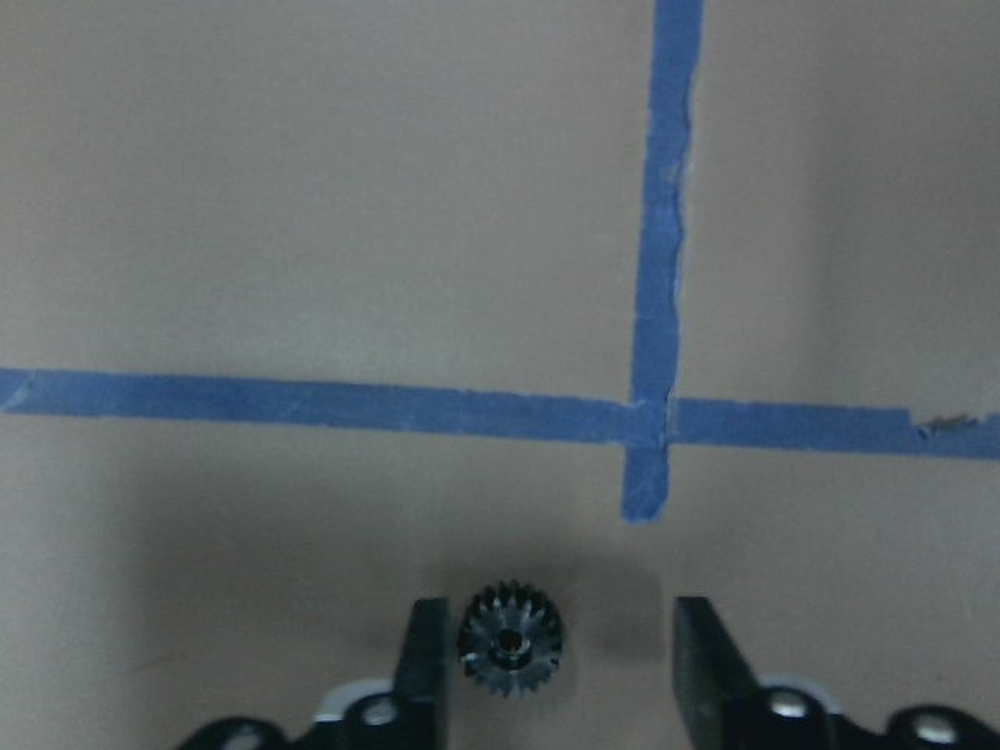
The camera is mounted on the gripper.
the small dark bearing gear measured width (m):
0.021
